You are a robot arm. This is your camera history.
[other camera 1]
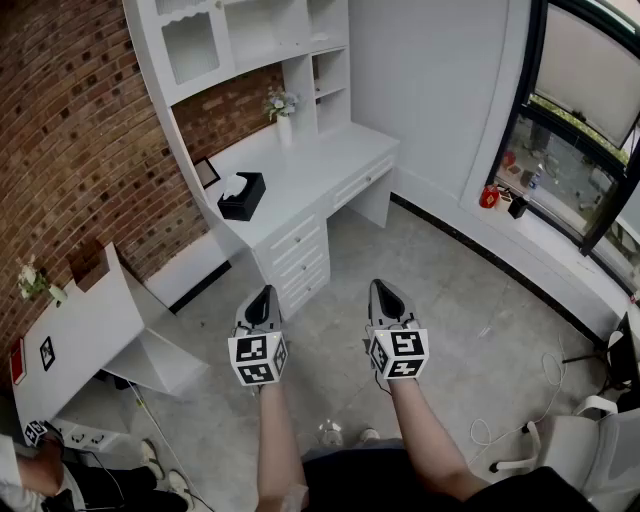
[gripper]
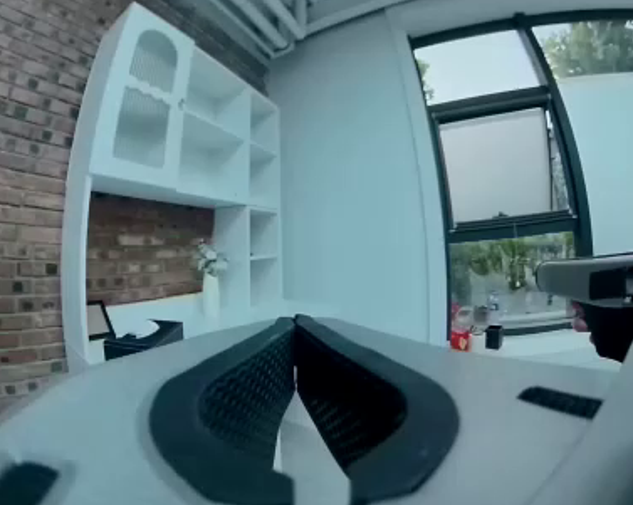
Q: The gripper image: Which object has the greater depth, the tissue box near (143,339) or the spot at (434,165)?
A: the spot at (434,165)
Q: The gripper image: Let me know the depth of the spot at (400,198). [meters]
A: 1.38 m
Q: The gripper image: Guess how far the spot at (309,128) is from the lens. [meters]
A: 1.55 m
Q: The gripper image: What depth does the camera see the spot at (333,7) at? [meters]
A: 1.32 m
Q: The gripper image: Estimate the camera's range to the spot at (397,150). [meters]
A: 1.37 m
